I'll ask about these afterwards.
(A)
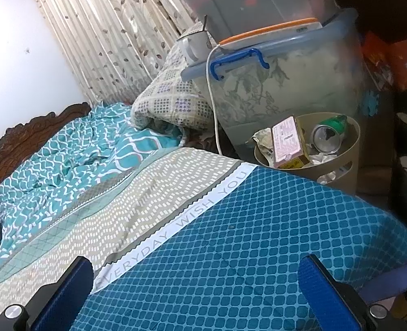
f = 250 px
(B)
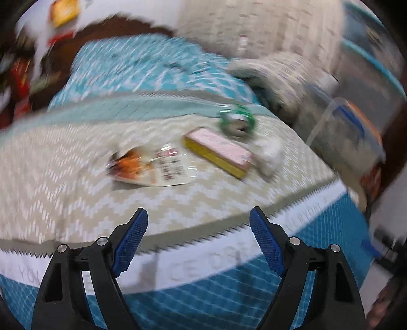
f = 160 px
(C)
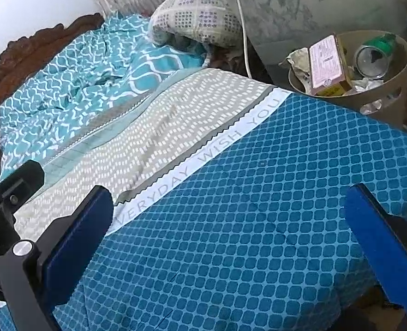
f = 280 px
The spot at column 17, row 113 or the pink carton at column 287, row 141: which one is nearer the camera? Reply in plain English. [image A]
The pink carton at column 287, row 141 is the nearer one.

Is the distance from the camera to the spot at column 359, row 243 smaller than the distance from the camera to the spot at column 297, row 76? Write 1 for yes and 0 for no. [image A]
1

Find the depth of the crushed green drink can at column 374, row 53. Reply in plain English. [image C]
Its depth is about 34.0 cm.

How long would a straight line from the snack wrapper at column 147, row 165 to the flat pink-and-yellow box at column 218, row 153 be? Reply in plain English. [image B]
Straight line: 11.1 cm.

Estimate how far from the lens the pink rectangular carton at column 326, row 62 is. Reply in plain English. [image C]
Estimated at 38.1 cm.

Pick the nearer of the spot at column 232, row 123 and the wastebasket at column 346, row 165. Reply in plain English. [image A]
Pretty sure it's the wastebasket at column 346, row 165.

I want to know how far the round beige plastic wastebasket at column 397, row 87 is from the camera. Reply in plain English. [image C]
It's about 32.2 cm away.

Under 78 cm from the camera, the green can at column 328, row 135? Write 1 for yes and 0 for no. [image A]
1

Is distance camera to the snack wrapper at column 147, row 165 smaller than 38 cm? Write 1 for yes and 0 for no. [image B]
1

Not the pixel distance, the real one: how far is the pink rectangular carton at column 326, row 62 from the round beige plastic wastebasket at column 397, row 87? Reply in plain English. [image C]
About 11.8 cm, straight-line.

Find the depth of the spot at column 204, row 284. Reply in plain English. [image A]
25.3 cm from the camera.

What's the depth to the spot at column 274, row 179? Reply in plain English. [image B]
26.0 cm or so.

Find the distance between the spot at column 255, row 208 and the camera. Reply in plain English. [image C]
27.8 cm from the camera.

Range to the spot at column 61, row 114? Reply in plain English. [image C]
About 121.2 cm from the camera.

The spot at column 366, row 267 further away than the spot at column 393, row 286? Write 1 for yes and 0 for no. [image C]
1

